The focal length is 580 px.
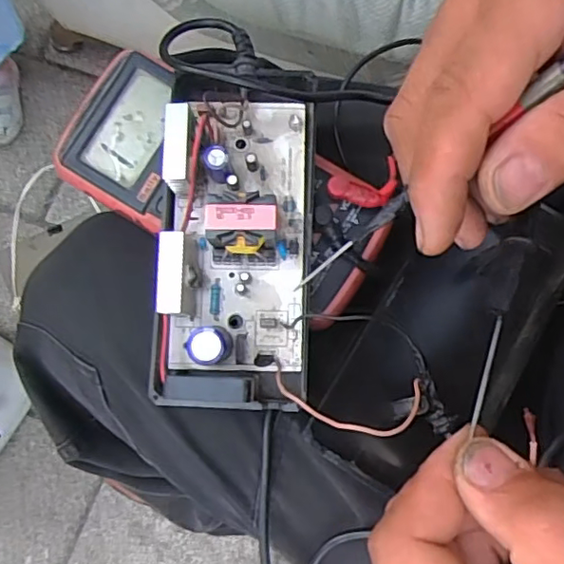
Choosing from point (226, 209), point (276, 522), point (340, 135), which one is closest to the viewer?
point (226, 209)

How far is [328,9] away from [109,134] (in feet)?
1.019

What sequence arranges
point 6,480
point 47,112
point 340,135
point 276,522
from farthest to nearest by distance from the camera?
point 47,112 > point 6,480 > point 340,135 > point 276,522

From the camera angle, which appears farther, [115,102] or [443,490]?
[115,102]

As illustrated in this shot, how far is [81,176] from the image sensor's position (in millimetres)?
327

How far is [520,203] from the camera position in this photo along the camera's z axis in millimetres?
195

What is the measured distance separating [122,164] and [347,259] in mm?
136

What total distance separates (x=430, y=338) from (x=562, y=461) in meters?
0.088

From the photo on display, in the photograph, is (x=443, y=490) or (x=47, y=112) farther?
(x=47, y=112)

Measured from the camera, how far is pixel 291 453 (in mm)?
303

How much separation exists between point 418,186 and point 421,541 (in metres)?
0.113

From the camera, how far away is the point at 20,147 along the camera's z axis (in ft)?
2.858

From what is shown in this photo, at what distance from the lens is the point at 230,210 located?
27.4 centimetres

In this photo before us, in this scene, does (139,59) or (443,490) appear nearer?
(443,490)

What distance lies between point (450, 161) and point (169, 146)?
14.7 centimetres

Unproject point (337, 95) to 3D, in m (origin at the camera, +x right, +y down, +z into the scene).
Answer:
(0.029, -0.099, 0.309)

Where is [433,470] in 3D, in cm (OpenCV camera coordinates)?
(5.0, 6.3, 19.4)

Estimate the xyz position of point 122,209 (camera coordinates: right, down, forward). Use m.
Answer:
(-0.090, -0.041, 0.330)

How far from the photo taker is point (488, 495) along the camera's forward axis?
0.182 metres

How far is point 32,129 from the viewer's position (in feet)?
2.882

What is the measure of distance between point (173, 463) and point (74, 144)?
18.5 cm

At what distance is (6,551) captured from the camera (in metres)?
0.737

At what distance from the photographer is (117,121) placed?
0.328 metres
